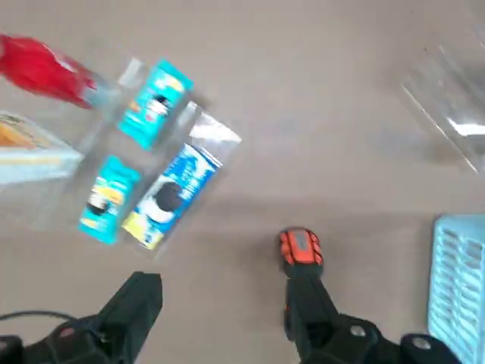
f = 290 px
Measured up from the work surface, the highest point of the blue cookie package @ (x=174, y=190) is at 8.6 cm.
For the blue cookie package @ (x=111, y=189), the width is 5.4 cm.
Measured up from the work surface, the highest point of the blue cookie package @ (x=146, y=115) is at 12.9 cm.
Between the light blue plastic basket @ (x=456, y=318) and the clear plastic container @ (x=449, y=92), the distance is 40.3 cm.
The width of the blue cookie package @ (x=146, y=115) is 5.0 cm.
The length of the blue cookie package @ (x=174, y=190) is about 18.2 cm.
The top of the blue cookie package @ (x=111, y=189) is 12.9 cm above the work surface.
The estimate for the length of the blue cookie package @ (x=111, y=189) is 12.0 cm.
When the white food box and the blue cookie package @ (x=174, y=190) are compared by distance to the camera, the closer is the white food box.
